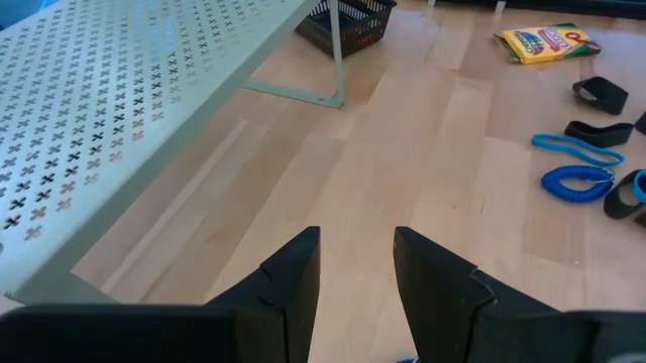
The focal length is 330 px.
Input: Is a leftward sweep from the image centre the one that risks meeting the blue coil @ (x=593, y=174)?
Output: no
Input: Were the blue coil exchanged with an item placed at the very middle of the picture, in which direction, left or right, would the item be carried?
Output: right
